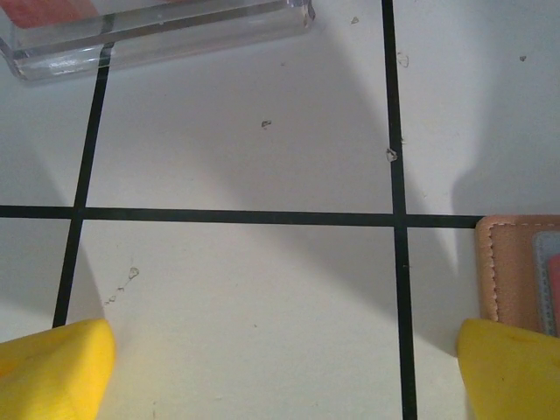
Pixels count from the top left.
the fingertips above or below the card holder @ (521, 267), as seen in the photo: below
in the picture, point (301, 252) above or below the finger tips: above
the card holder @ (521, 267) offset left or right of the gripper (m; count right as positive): 0.067
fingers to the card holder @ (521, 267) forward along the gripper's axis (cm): 1.1
